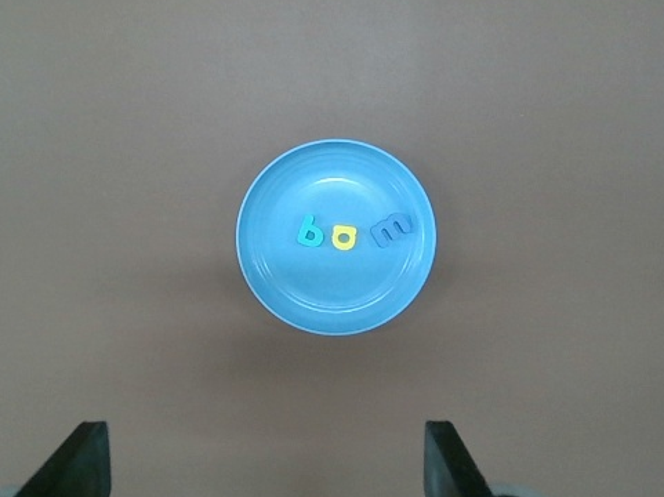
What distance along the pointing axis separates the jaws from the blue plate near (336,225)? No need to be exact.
Around 38 centimetres
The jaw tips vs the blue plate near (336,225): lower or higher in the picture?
Lower
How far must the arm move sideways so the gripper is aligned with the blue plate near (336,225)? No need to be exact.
Right: 4 centimetres
